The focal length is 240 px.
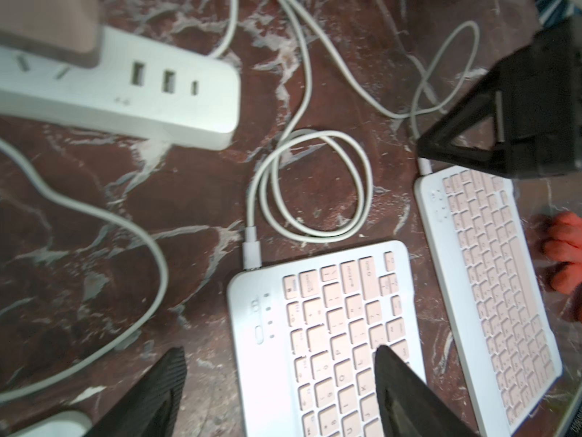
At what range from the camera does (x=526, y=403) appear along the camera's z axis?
0.265 metres

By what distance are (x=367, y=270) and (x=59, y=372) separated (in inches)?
7.50

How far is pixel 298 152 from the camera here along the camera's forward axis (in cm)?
18.2

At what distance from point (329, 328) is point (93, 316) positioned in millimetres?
141

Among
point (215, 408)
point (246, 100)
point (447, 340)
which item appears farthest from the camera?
point (447, 340)

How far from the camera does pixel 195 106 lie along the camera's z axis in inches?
5.03

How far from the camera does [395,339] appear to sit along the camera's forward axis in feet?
0.645

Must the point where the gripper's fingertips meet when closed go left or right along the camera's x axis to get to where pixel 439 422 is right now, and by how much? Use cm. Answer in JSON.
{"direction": "right", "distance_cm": 4.2}

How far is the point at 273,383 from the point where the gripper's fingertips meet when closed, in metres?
0.073

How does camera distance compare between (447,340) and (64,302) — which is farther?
(447,340)

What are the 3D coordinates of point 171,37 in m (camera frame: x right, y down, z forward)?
(-0.076, -0.108, 0.150)

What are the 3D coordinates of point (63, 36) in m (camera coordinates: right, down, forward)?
(-0.088, -0.066, 0.090)

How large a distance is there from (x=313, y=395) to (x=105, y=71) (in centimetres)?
21.0

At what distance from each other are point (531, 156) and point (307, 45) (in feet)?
0.530

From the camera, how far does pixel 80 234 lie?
0.120 metres

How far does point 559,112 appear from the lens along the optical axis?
0.124 meters

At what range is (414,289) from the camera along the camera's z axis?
0.220 m

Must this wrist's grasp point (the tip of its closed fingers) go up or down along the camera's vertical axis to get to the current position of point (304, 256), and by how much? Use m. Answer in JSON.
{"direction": "up", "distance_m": 0.024}

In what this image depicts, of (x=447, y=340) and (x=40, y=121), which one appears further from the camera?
(x=447, y=340)

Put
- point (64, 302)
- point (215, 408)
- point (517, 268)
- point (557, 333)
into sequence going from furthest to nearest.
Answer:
1. point (557, 333)
2. point (517, 268)
3. point (215, 408)
4. point (64, 302)

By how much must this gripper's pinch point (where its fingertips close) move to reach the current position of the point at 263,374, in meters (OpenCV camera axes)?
(-0.012, 0.039, 0.054)

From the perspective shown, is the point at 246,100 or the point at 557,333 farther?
the point at 557,333

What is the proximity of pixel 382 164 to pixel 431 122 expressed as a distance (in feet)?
0.272

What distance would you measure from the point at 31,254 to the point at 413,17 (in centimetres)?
35.6

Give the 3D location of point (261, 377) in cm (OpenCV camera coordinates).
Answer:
(-1.8, 9.1, 14.9)

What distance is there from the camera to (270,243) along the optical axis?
0.166 meters

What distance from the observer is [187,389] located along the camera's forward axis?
13.5cm
